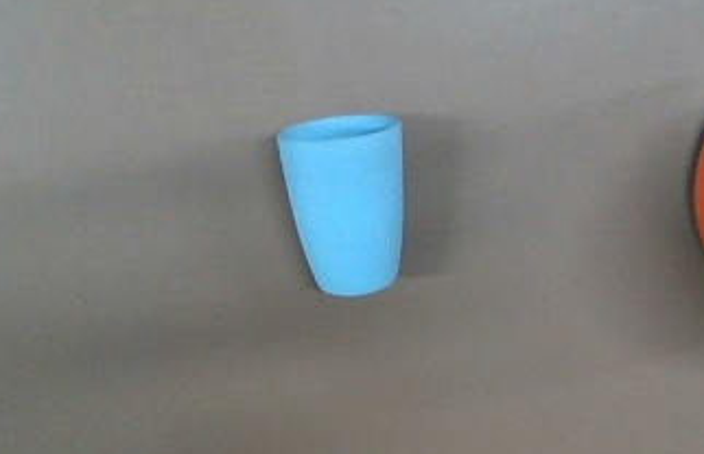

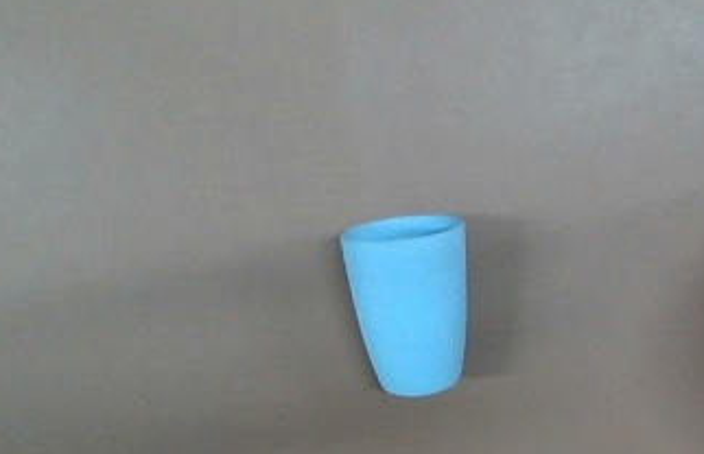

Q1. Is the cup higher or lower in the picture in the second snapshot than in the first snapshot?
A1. lower

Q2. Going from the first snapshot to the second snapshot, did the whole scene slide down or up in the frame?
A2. down

